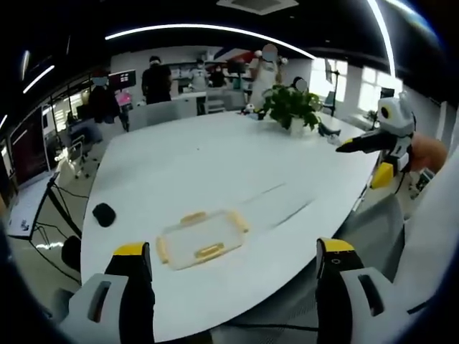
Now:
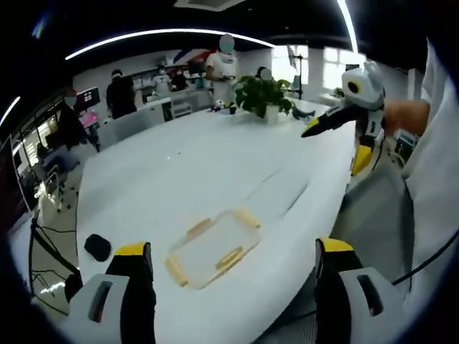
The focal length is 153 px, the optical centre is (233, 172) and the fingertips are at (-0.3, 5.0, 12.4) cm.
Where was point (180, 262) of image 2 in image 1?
[167, 244]
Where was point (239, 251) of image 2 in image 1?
[219, 247]
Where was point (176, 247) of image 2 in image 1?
[169, 230]
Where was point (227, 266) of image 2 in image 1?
[207, 258]
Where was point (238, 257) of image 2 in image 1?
[219, 252]
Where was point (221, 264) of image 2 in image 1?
[200, 253]
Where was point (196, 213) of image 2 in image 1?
[195, 205]
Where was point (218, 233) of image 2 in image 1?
[207, 228]
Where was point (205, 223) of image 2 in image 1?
[199, 215]
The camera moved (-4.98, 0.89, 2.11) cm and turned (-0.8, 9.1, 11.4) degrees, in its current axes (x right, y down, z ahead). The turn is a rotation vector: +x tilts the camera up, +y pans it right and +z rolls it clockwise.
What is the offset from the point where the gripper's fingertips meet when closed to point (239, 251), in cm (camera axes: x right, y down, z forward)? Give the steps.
Match in image 1: (219, 247)
Lens distortion: small
With the camera's turn undone = (219, 247) rotated by (0.8, -9.1, -11.4) degrees = (210, 250)
Parallax in x = 210 - 239 = -29 px
Pixels from centre = 210 - 233 = -23 px
Depth = (focal length * move right - pixels from centre * move ahead) / parallax = (153 * (-4.98) - (-23) * 2.11) / (-29) = (-761.94 - (-48.53)) / (-29) = -713.41 / (-29) = 24.6 cm
Right of the camera ≈ 1.1 cm
Down from the camera ≈ 14.1 cm
Offset = (right, down, depth) - fingertips = (1.1, 14.1, 24.6) - (-0.3, 5.0, 12.4) = (1.4, 9.1, 12.2) cm
Between the fingers? no
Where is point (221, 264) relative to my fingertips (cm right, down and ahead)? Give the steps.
Match in image 1: (200, 253)
Lens distortion: large, but it mostly cancels out here
With the camera's turn undone = (200, 253) rotated by (0.8, -9.1, -11.4) degrees = (191, 261)
Parallax in x = 191 - 221 = -30 px
Pixels from centre = 191 - 233 = -42 px
Depth = (focal length * move right - pixels from centre * move ahead) / parallax = (153 * (-4.98) - (-42) * 2.11) / (-30) = (-761.94 - (-88.62)) / (-30) = -673.32 / (-30) = 22.4 cm
Right of the camera ≈ -2.0 cm
Down from the camera ≈ 15.6 cm
Offset = (right, down, depth) - fingertips = (-2.0, 15.6, 22.4) - (-0.3, 5.0, 12.4) = (-1.7, 10.6, 10.0) cm
Between the fingers? no
